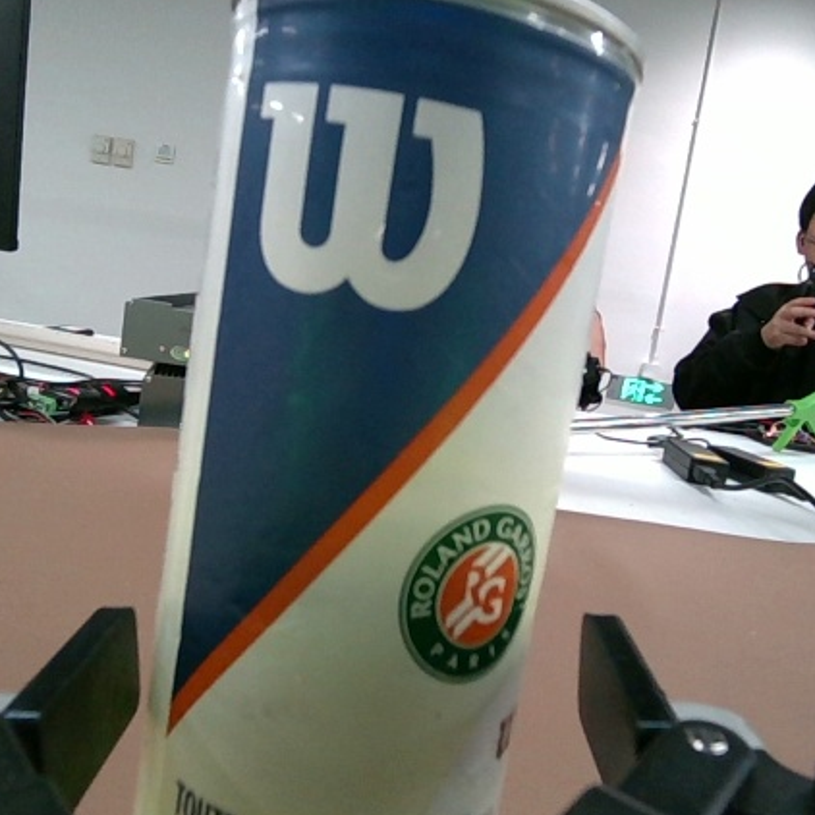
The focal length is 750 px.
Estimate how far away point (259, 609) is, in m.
0.12
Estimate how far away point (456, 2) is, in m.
0.10
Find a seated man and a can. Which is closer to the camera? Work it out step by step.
Seated man: at (781, 346), depth ≈ 132.8 cm
Can: at (429, 105), depth ≈ 10.3 cm
Comparison: 10.3 < 132.8
Answer: can
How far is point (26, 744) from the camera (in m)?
0.11
